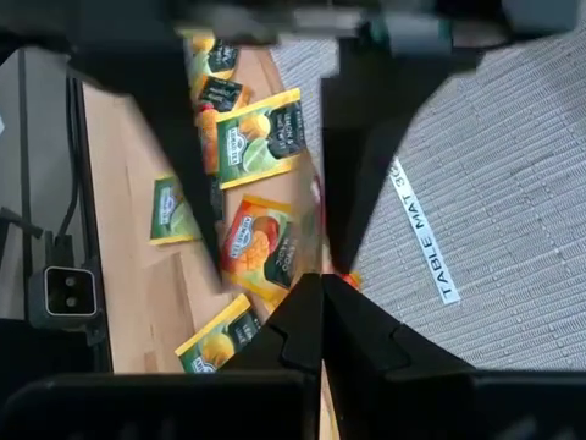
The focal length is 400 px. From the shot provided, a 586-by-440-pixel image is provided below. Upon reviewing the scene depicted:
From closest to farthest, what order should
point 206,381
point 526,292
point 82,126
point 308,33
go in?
1. point 206,381
2. point 308,33
3. point 526,292
4. point 82,126

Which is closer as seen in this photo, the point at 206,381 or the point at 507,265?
the point at 206,381

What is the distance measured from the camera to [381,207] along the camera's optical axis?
25.5 cm

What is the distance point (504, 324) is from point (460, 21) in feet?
0.514

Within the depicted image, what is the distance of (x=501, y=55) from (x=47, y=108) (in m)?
2.588

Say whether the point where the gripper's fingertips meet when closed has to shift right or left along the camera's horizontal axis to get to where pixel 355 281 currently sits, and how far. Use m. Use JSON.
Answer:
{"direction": "right", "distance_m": 0.031}

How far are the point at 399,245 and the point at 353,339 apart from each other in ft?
0.596

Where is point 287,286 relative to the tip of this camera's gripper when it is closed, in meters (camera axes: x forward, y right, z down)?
(0.152, -0.013, 0.025)

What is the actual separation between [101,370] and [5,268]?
211.9 centimetres

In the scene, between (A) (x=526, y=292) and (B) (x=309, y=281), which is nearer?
(B) (x=309, y=281)

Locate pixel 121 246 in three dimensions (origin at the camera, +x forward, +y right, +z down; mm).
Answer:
(366, -160, 24)

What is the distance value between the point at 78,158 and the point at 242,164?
22.8cm

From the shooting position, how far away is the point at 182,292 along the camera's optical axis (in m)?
0.318

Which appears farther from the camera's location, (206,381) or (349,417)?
(349,417)

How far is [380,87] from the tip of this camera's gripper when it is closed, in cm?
5.9

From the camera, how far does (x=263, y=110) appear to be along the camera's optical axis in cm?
31.8

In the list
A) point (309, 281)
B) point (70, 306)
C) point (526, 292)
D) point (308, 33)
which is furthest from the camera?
point (70, 306)

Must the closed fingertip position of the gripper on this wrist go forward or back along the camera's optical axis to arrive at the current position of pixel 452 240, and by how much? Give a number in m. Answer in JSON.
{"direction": "forward", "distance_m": 0.121}

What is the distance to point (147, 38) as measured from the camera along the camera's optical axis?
0.302 feet

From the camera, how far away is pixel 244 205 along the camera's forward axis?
306mm

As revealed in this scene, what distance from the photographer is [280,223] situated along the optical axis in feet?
0.919

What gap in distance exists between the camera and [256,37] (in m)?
0.119

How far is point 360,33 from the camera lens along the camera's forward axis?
124mm

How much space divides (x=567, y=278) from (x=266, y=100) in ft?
0.769

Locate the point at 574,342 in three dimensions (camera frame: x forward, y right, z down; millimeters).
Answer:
(193, 137, 60)

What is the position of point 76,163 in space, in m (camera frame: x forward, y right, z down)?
(0.429, -0.238, -0.062)

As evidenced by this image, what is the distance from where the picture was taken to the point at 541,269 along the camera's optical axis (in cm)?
20.6
